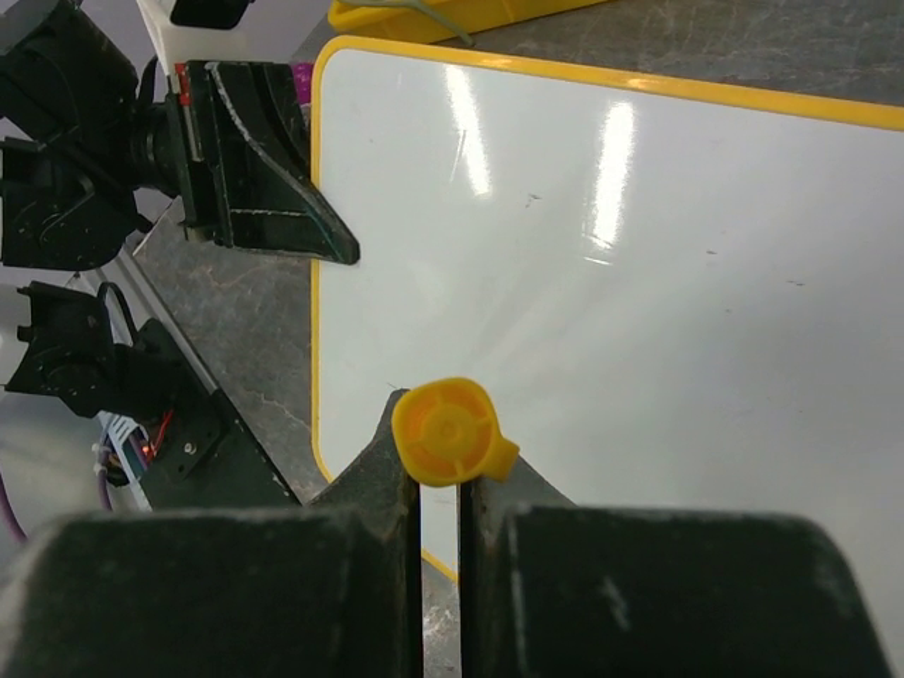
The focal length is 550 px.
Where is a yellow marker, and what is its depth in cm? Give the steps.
Position in the image: (447, 434)
Opposite edges: (394, 437), (499, 427)
Size in the image = sqrt((499 - 394)^2 + (437 - 427)^2) = 105 px
Real size ≈ 1.7 cm
Distance = focal length * real size / size in the image = 550 * 1.7 / 105 = 8.9 cm
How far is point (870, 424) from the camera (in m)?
0.172
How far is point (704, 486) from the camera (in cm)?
21.2
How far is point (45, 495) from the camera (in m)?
0.591
